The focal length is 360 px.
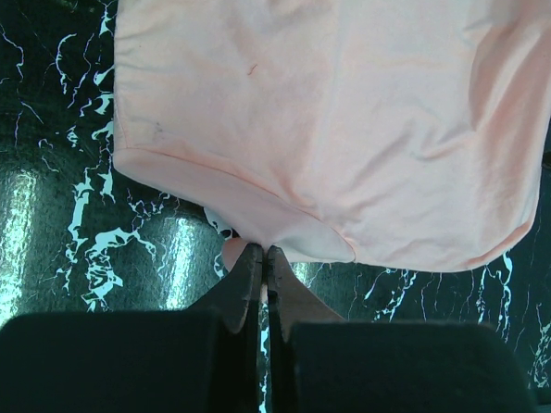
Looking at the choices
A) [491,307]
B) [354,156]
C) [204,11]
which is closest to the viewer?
[204,11]

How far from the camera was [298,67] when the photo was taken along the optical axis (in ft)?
0.948

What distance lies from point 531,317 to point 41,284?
57.9 centimetres

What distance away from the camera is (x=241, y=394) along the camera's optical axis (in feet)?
0.211

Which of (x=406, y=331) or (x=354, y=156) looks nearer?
(x=406, y=331)

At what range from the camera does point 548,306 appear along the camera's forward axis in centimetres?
51.1

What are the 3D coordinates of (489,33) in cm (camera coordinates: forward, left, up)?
(38.9, -23.1, 18.7)

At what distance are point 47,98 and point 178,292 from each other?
16.3 cm

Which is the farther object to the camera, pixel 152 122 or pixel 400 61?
pixel 400 61

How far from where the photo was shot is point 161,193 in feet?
0.883

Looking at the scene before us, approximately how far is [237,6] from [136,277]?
0.215m

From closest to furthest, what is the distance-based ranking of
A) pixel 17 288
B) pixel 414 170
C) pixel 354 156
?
pixel 17 288 < pixel 354 156 < pixel 414 170

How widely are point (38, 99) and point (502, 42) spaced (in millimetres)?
449

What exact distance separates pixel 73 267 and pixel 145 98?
0.418 feet

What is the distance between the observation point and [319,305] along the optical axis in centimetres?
8.6

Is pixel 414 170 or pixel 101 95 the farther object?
pixel 414 170

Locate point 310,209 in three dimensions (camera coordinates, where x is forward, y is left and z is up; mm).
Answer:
(311, -30, -3)

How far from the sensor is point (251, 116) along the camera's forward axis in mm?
282

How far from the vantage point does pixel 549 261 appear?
1.649ft

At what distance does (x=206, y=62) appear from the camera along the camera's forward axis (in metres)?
0.265

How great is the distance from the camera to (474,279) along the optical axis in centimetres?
43.5

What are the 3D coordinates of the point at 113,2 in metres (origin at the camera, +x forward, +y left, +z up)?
(0.244, 0.111, 0.140)
